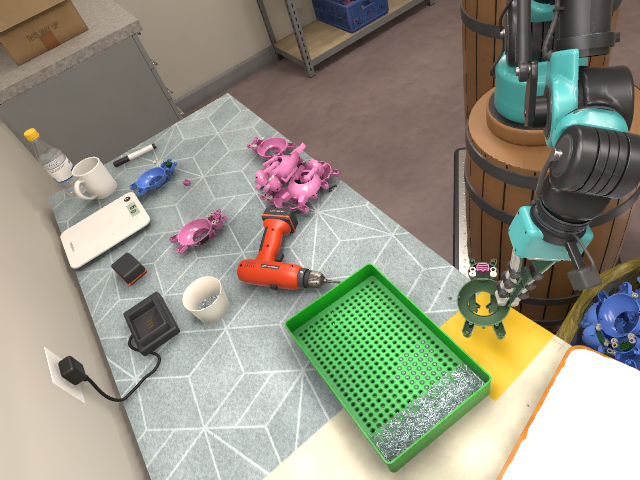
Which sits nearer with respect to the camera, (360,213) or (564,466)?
(564,466)

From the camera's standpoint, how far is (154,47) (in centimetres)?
267.2

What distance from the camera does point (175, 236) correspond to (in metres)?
1.118

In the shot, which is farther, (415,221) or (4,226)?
(415,221)

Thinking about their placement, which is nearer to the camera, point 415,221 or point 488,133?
point 488,133

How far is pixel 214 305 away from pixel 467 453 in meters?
0.511

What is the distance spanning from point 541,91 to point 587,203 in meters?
0.430

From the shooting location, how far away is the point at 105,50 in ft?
5.540

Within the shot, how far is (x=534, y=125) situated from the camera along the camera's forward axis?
1.960 feet

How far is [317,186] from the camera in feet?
3.569

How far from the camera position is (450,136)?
2.183 m

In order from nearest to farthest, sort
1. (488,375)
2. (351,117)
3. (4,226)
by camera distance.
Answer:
(488,375) < (4,226) < (351,117)

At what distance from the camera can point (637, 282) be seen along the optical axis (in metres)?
0.985

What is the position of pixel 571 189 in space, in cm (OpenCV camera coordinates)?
(27.8, -5.6, 52.4)

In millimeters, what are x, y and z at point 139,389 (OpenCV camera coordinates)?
(-341, 283, 897)

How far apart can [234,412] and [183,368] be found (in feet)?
0.495

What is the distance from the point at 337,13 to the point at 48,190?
2.010m

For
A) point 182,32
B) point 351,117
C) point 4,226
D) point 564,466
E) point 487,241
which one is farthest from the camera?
point 182,32

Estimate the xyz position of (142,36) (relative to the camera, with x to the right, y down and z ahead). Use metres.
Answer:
(-0.976, -1.119, 2.608)

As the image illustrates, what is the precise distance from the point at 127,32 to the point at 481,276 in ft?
5.093

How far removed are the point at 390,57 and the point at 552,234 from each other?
8.013 ft

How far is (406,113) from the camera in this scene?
2.382 metres

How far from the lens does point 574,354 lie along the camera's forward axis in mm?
705
